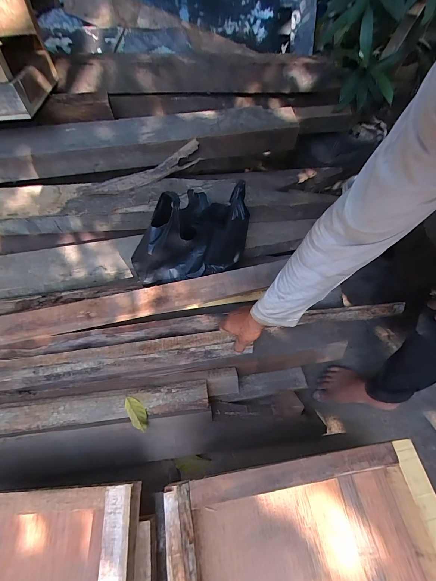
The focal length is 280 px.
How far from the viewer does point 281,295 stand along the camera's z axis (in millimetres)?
494

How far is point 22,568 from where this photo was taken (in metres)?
0.509

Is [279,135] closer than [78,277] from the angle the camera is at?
No

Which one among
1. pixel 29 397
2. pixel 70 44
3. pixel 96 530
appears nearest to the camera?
pixel 96 530

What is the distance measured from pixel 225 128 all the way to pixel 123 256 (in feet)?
1.607

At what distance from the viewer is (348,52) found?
4.406ft

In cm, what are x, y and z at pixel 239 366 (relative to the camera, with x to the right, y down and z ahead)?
(6.0, 21.2, 77.6)

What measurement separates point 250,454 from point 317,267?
58.1cm

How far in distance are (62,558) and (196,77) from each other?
4.053 feet

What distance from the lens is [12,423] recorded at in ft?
2.097

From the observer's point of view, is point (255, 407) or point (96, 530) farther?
point (255, 407)

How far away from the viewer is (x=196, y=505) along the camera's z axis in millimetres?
407

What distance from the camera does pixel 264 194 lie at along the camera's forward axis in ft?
2.682

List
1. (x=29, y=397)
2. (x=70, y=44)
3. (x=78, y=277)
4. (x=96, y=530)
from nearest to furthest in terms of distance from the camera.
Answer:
1. (x=96, y=530)
2. (x=29, y=397)
3. (x=78, y=277)
4. (x=70, y=44)

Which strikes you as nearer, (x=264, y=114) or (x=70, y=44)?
(x=264, y=114)

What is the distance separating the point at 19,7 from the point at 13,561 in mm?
1047

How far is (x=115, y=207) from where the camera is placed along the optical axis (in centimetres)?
76.3

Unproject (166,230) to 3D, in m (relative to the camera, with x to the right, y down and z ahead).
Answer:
(-0.106, -0.123, 0.574)

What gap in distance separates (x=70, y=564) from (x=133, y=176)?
0.884m

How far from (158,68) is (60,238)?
1.972 ft

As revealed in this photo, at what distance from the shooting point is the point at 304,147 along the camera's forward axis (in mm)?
1061

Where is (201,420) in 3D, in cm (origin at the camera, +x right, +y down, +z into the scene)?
(-4.1, 31.7, 68.2)

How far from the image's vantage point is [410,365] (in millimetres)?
638
